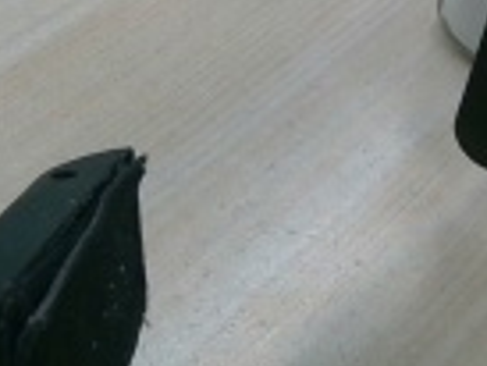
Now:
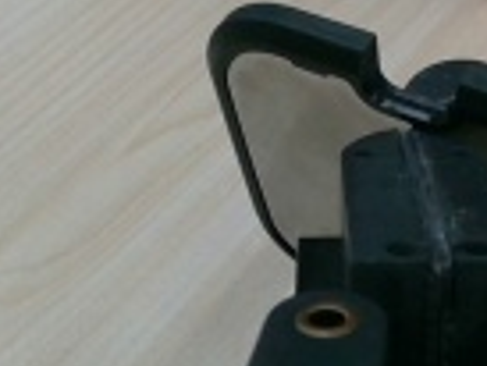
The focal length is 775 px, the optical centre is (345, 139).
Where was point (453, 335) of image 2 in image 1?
moved
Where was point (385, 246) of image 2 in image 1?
on the gripper
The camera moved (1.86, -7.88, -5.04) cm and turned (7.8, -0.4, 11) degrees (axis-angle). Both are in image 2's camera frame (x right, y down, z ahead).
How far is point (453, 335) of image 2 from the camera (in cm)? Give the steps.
Match in image 1: it moved, so can't triangulate
Estimated depth ≈ 8.2 cm
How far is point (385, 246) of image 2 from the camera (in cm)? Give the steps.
Match in image 1: it moves with the camera, so can't triangulate
Estimated depth ≈ 8.4 cm
